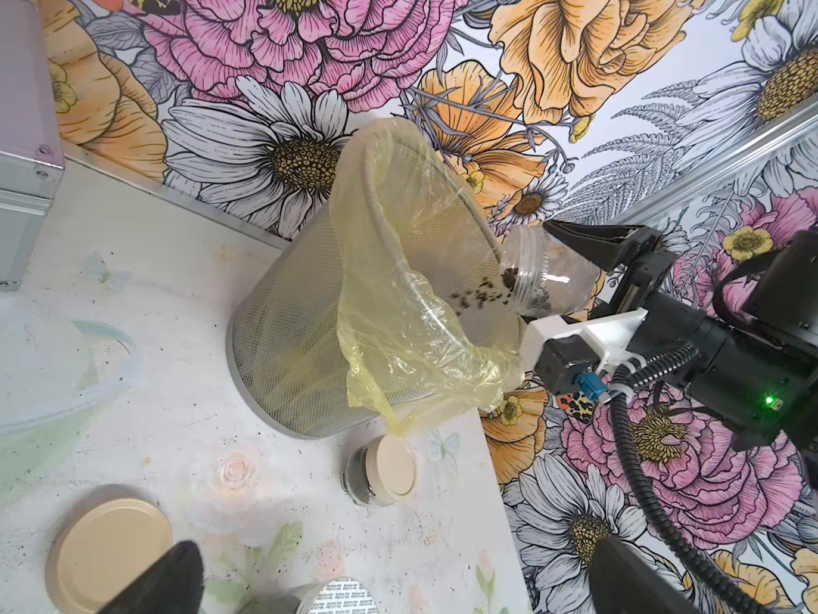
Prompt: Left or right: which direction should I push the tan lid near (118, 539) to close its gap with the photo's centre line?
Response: right

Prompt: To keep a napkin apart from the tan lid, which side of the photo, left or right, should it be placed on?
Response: right

